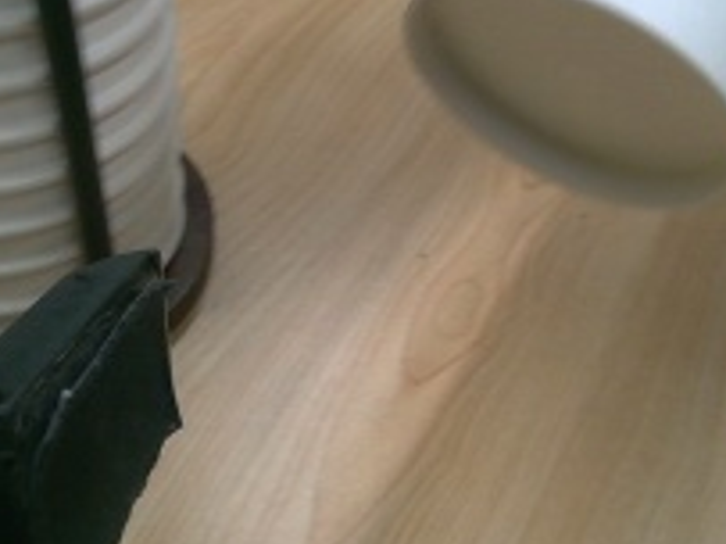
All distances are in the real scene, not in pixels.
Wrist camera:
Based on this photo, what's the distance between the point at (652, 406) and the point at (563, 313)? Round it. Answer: approx 4 cm
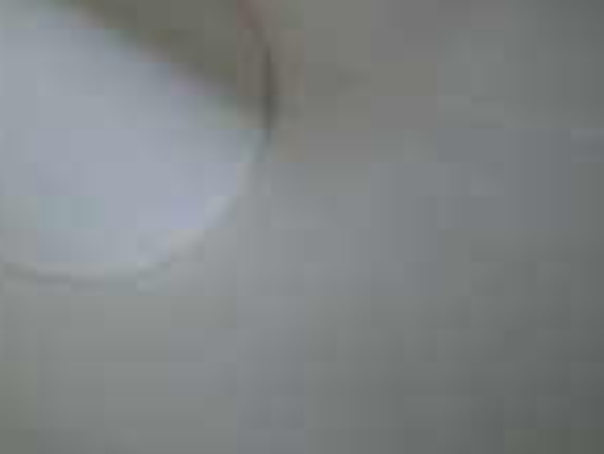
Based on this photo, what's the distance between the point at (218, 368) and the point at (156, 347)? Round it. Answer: approx 1 cm
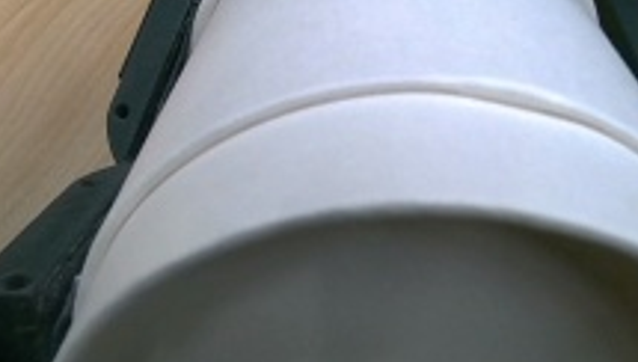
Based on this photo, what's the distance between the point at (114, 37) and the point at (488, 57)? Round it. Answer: approx 25 cm
